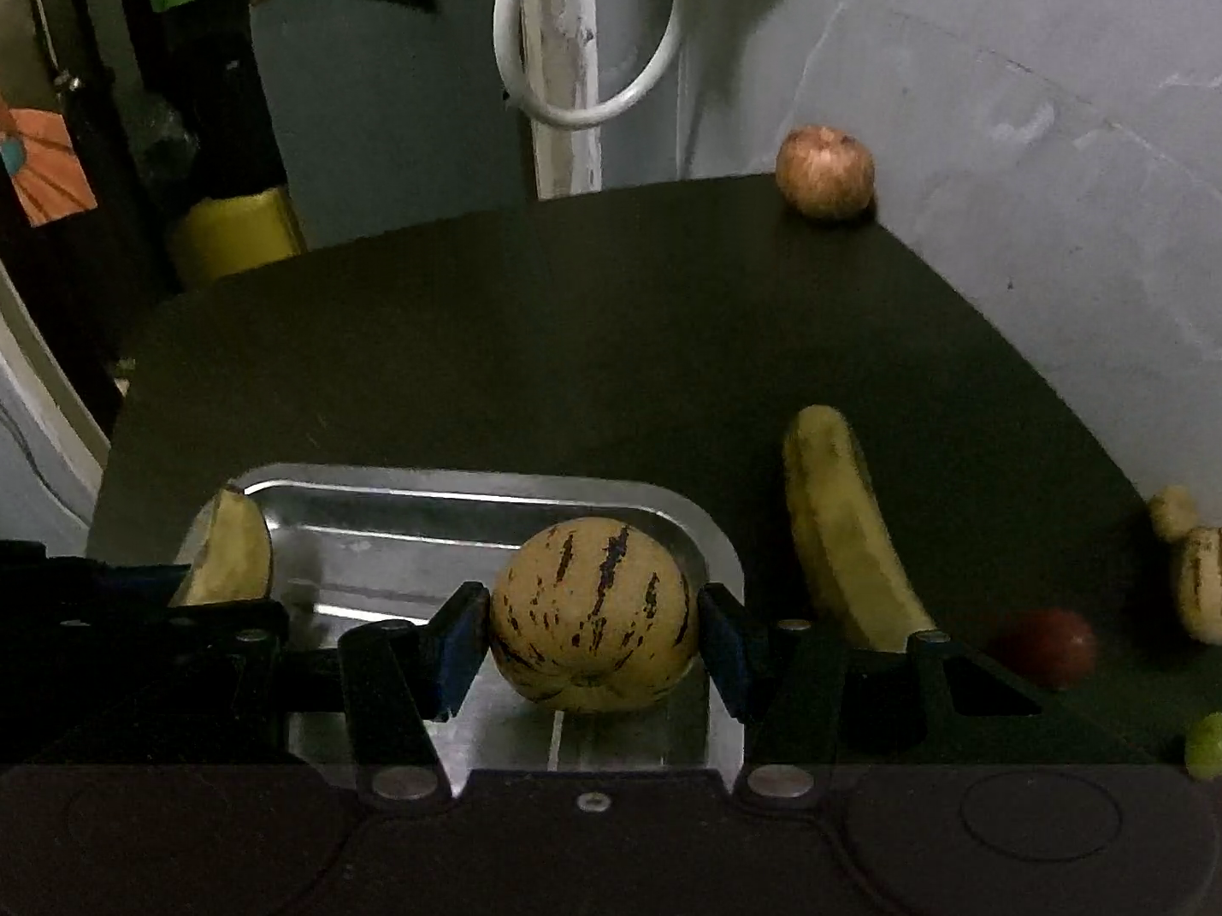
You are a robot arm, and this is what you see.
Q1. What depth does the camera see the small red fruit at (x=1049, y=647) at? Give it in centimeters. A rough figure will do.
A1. That's 16cm.

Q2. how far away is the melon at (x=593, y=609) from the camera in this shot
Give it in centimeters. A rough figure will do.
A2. Looks like 13cm.

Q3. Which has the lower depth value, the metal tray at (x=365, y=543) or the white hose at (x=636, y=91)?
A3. The metal tray.

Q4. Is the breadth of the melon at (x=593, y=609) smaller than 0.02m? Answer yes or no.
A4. no

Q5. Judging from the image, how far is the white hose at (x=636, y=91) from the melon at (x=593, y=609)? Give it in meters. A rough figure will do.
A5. Roughly 0.53m.

